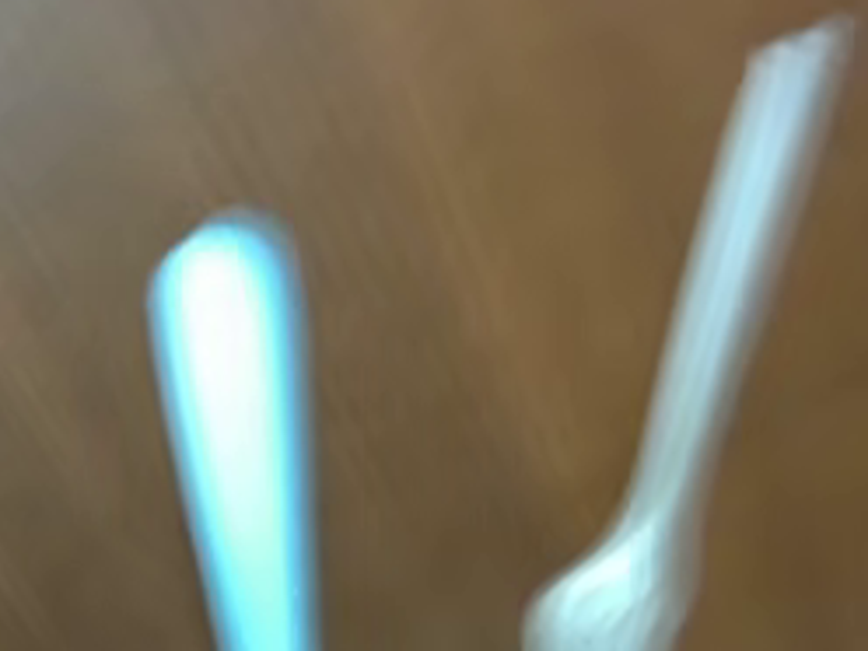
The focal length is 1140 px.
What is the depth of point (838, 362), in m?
0.249
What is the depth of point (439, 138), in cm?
21.7
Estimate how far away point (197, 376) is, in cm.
20.9
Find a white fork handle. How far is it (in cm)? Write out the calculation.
Position in the image: (229, 281)
Edge pixels: (187, 504), (305, 492)
Size in the image = sqrt((305 - 187)**2 + (504 - 492)**2) = 119 px
Real size ~ 2.3 cm
Distance from the camera = focal length * real size / size in the image = 1140 * 2.3 / 119 = 22.0 cm
